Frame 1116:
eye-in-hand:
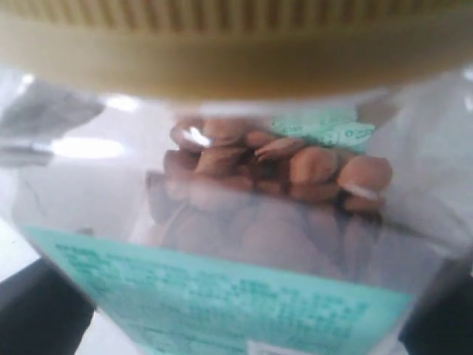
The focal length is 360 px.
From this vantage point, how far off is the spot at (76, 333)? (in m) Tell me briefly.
Around 0.104 m.

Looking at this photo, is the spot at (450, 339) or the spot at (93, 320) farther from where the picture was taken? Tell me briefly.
The spot at (93, 320).

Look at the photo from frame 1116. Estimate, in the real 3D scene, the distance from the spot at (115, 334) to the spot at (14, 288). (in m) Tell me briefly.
Somewhere around 0.086 m.

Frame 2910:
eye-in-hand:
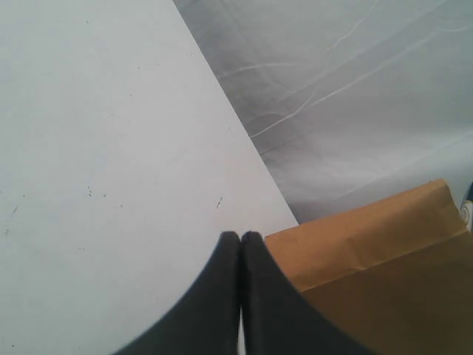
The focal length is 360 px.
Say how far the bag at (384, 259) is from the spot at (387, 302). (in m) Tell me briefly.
Just about 0.059 m.

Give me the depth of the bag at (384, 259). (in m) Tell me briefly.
Close to 0.432 m.

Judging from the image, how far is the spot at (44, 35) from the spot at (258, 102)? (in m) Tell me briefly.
roughly 0.539 m

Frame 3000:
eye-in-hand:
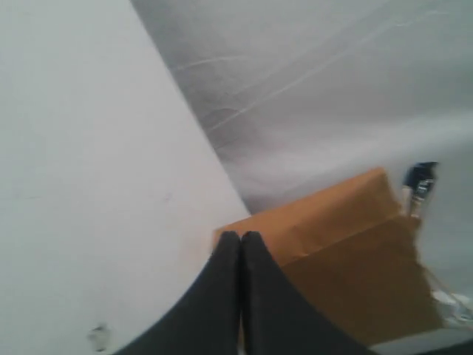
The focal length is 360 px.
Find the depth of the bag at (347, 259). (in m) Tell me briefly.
0.455 m or so.

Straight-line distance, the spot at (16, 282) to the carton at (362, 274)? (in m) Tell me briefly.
Approximately 0.379 m.

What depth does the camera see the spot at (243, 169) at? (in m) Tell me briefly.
Roughly 0.884 m from the viewpoint.

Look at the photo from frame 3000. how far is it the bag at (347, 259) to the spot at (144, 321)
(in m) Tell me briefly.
Around 0.249 m.

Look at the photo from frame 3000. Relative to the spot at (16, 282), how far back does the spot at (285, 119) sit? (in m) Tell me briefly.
Around 0.567 m deeper.

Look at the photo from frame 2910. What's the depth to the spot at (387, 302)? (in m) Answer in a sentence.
The camera is 0.448 m from the spot at (387, 302).

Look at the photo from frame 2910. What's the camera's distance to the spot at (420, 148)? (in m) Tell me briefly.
Approximately 0.793 m.

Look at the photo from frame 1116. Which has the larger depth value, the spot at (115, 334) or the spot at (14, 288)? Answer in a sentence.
The spot at (115, 334) is farther.

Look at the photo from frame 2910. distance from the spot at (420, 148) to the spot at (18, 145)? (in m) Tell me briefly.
Just about 0.766 m.

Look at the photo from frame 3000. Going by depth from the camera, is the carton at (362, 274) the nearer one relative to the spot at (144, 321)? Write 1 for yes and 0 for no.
0

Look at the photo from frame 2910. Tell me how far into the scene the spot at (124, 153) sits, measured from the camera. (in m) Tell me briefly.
Maybe 0.372 m.

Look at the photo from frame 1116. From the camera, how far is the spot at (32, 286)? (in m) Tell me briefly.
Somewhere near 0.084 m.

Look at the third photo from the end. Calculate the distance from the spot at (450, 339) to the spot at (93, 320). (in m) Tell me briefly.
Looks like 0.139 m.

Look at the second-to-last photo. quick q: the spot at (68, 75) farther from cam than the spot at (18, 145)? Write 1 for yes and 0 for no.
1

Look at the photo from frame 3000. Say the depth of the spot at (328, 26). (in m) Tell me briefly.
0.745 m from the camera.

